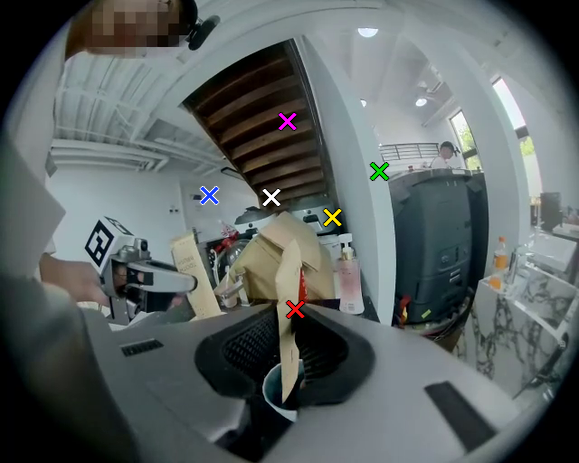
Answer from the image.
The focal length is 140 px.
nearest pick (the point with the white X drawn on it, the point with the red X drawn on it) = The point with the red X drawn on it.
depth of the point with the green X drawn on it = 0.54 m.
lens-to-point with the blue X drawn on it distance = 2.71 m.
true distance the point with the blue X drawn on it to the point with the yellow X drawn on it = 2.67 m.
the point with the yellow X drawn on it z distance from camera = 1.46 m.
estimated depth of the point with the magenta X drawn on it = 1.35 m.
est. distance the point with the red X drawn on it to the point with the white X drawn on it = 2.54 m.
